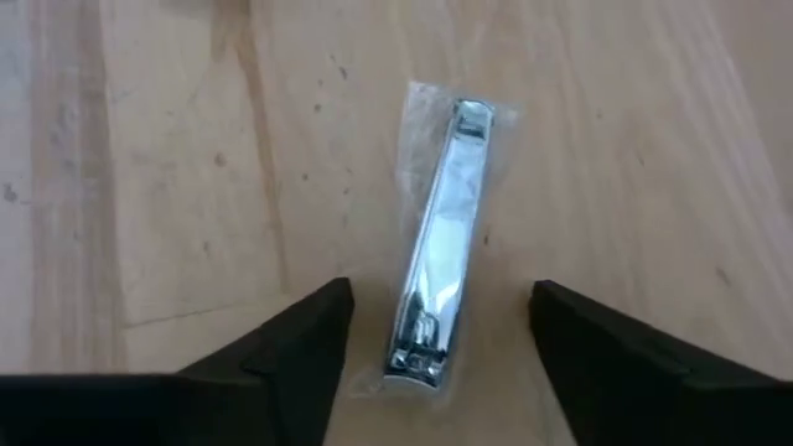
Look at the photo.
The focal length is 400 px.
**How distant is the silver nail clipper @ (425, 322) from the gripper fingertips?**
I'd put it at 0.026m.

